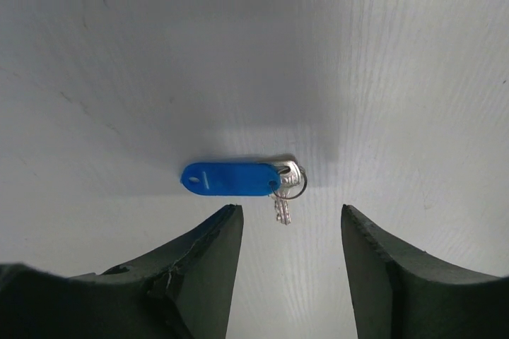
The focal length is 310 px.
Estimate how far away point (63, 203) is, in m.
0.170
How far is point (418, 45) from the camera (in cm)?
11.8
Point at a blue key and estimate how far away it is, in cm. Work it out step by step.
Location: (249, 179)
Edge pixels: (181, 179), (279, 179)
Apparent size = 279 - 181 = 98 px
Actual size ≈ 5.0 cm
Depth = focal length * actual size / apparent size = 310 * 5.0 / 98 = 15.8 cm
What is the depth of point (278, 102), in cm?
13.3
